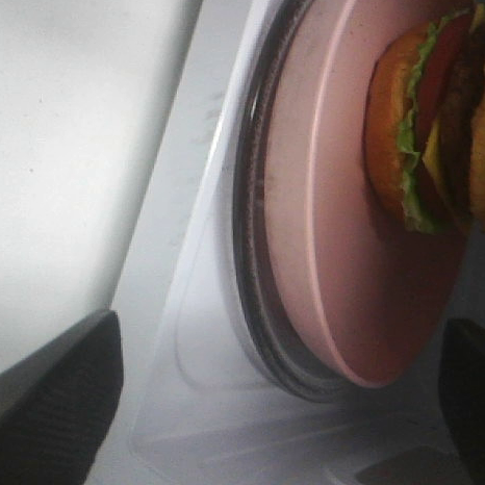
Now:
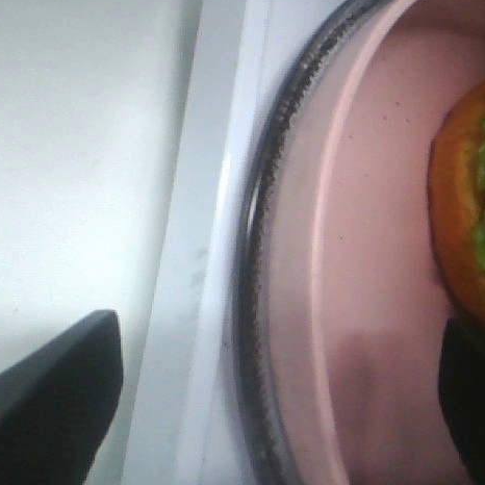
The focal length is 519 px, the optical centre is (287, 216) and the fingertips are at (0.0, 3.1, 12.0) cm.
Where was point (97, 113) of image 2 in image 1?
out of view
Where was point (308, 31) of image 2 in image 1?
out of view
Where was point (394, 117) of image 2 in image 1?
[357, 35]
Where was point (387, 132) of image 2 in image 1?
[351, 45]
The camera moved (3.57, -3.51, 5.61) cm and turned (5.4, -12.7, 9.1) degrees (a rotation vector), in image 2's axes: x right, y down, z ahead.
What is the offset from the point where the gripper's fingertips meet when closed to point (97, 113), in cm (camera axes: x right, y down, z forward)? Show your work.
Match in image 1: out of view, so can't triangulate
Estimated depth: about 16.7 cm
Right of the camera = (x - centre x) * depth / focal length = (97 - 287) * 16.7 / 519 = -6.1 cm
Down from the camera = (y - centre y) * depth / focal length = (113 - 216) * 16.7 / 519 = -3.3 cm
From the fingertips = (right, down, depth) - fingertips = (-6.1, -3.3, 16.7) - (0.0, 3.1, 12.0) = (-6.1, -6.4, 4.7) cm
Would closing now pinch that exact spot? no
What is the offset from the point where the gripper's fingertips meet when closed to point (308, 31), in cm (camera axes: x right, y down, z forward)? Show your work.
Match in image 1: out of view, so can't triangulate
Estimated depth: about 16.3 cm
Right of the camera = (x - centre x) * depth / focal length = (308 - 287) * 16.3 / 519 = 0.7 cm
Down from the camera = (y - centre y) * depth / focal length = (31 - 216) * 16.3 / 519 = -5.8 cm
From the fingertips = (right, down, depth) - fingertips = (0.7, -5.8, 16.3) - (0.0, 3.1, 12.0) = (0.7, -8.9, 4.3) cm
Would closing now pinch that exact spot? no
